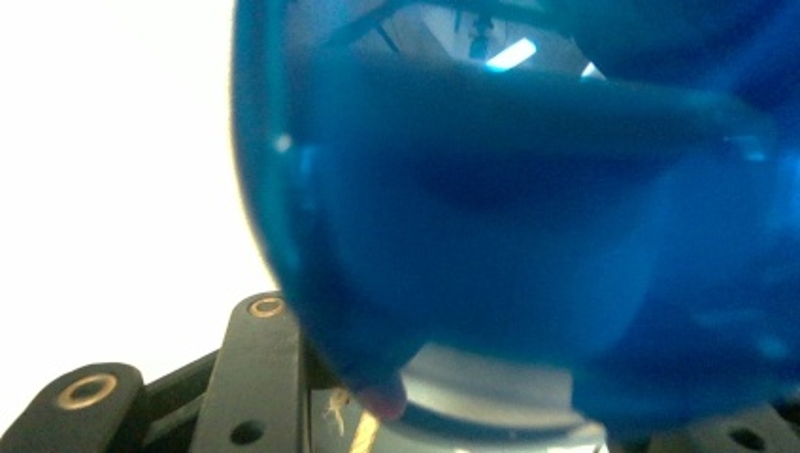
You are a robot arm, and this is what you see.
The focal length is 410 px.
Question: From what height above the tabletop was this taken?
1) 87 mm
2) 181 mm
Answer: 2) 181 mm

